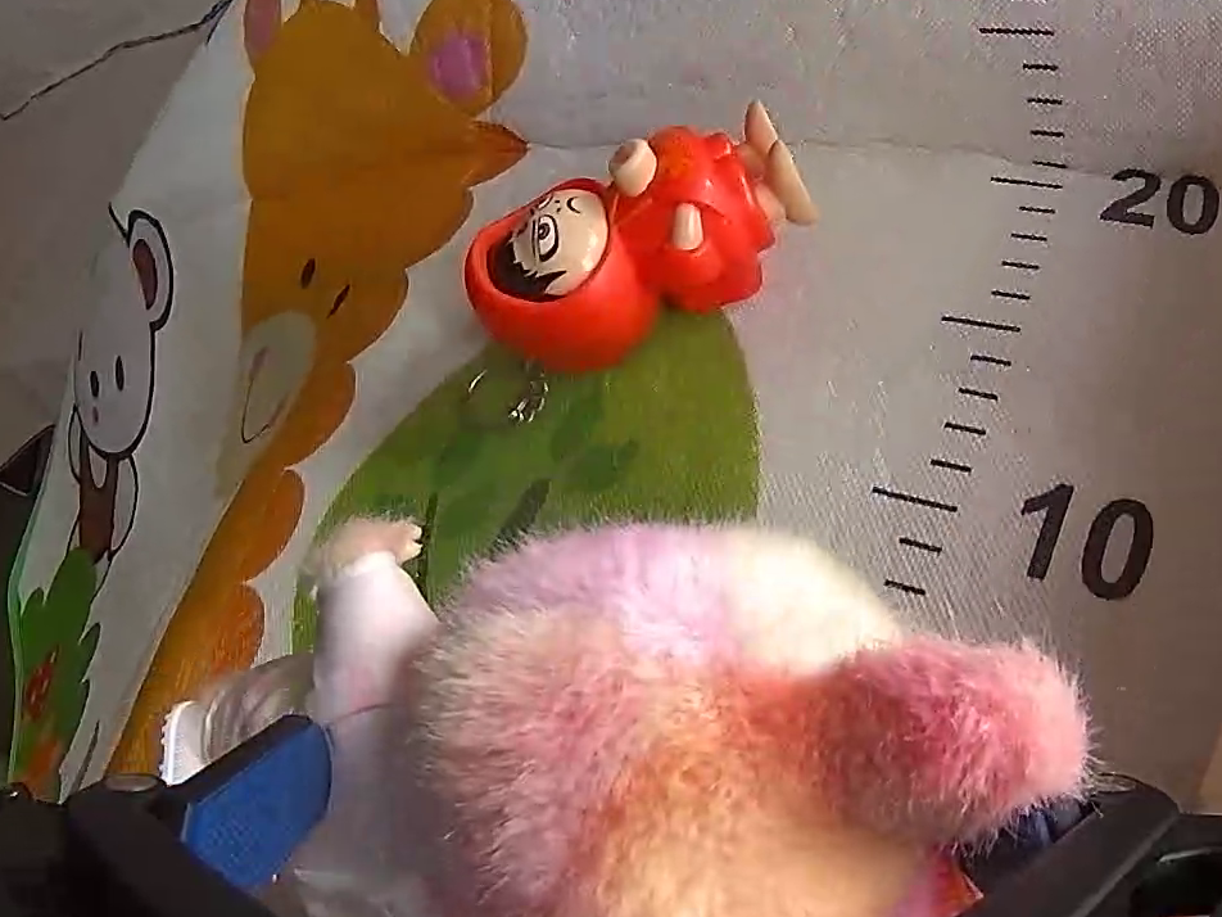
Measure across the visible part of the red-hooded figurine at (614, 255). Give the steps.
Actual size ≈ 8.9 cm
Endpoints: (481, 321), (796, 167)
Size in pixels = sqrt((796 - 481)^2 + (321 - 167)^2) = 351 px
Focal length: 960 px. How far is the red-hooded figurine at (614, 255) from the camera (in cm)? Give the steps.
Distance = focal length * actual size / size in pixels = 960 * 8.9 / 351 = 24.3 cm
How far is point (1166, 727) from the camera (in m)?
0.156
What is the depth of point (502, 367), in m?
0.287
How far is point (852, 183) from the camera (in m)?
0.261
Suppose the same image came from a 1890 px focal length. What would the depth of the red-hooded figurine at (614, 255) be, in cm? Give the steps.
Distance = focal length * actual size / size in pixels = 1890 * 8.9 / 351 = 47.9 cm
